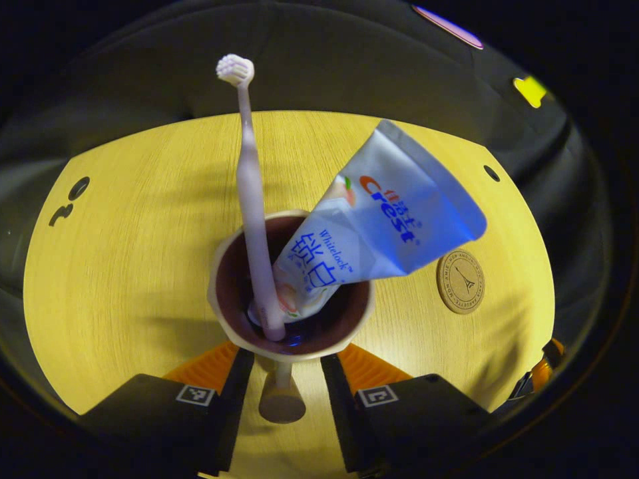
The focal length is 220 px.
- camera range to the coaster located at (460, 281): 22.7cm
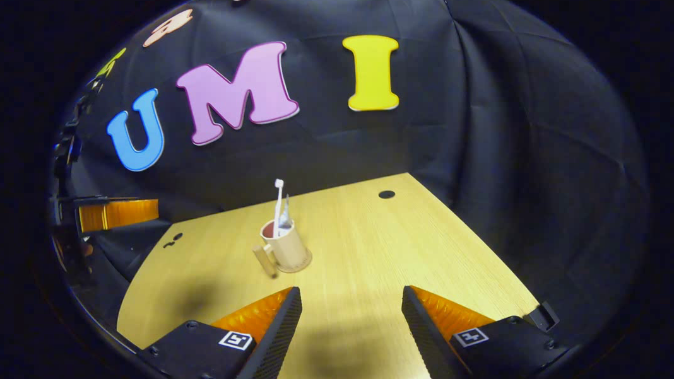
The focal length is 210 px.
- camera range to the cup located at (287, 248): 39.5cm
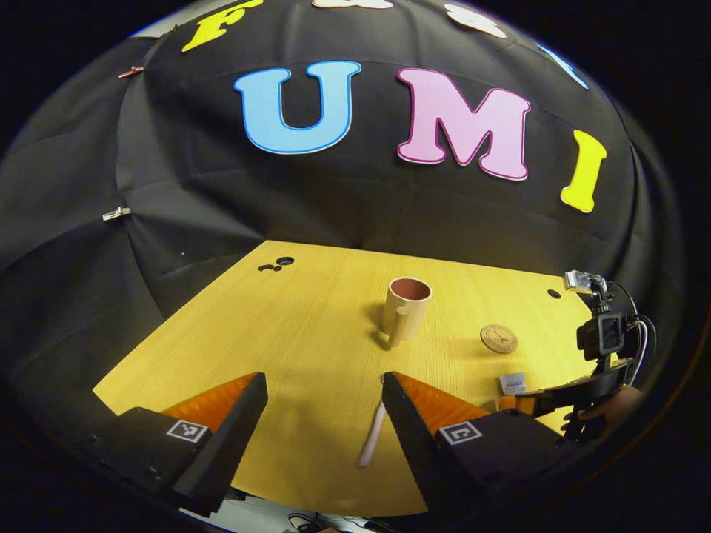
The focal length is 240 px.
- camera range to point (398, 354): 37.4cm
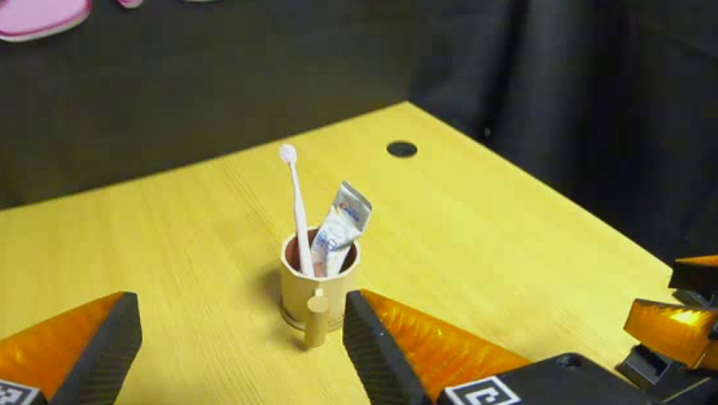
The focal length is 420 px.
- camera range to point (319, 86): 65.3cm
